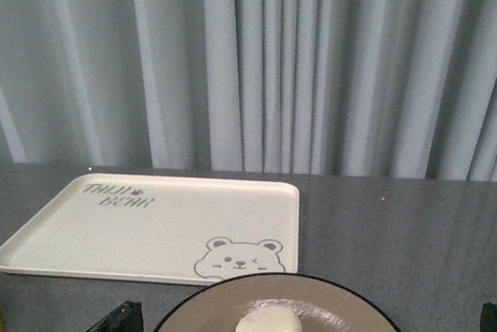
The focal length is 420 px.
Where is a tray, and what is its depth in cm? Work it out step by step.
Location: (161, 229)
Edge pixels: (27, 222), (298, 236)
Apparent span = sqrt((298 - 27)**2 + (236 - 222)**2) = 271 px
True span ~ 37.7 cm
Depth = focal length * true span / apparent span = 420 * 37.7 / 271 = 58.4 cm
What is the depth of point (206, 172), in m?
0.756
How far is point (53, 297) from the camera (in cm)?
45.7
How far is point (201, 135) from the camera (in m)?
0.753
